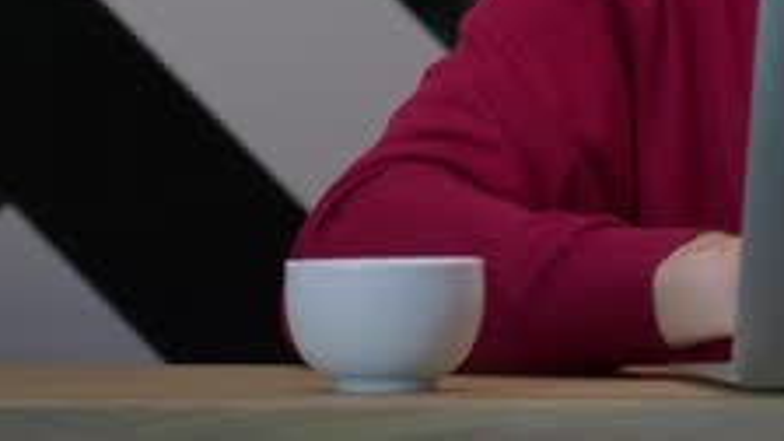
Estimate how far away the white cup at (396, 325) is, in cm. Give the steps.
Endpoints: (284, 322), (482, 322)
Real span ≈ 8.0 cm
Span in pixels = 482 - 284 = 198 px
Focal length ≈ 7490 px
Distance from the camera = focal length · real span / span in pixels = 7490 · 8.0 / 198 = 302.6 cm
